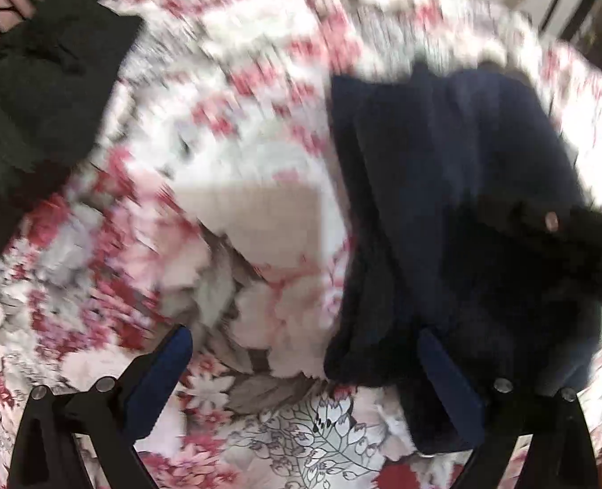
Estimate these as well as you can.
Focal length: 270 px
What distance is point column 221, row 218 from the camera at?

0.132m.

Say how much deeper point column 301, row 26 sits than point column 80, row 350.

0.040m.

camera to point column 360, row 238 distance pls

0.135m.

